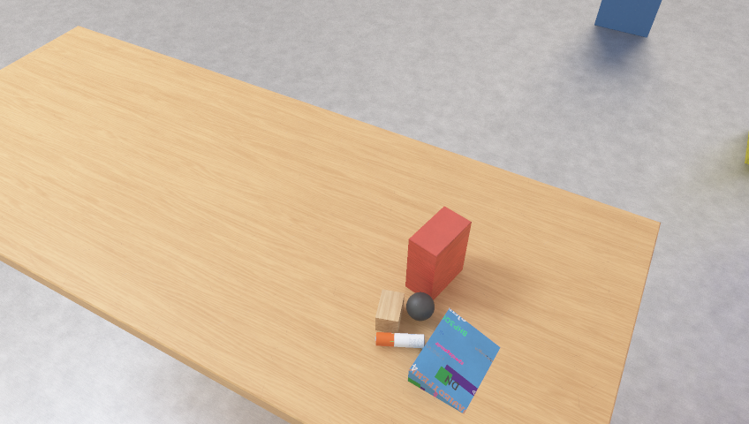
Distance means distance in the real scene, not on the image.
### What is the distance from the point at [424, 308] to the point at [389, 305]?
Approximately 1.9 inches

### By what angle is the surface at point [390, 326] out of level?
Approximately 90 deg

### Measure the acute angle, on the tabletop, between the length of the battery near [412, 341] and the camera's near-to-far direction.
Approximately 87 deg

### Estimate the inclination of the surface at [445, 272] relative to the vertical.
Approximately 0 deg

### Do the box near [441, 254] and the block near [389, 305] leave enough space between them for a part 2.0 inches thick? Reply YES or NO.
NO

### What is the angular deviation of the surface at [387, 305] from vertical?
Approximately 90 deg

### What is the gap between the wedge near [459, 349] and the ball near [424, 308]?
Approximately 0.7 inches

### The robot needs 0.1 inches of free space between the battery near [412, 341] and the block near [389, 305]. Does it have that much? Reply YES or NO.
YES

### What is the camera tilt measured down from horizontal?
Approximately 47 deg

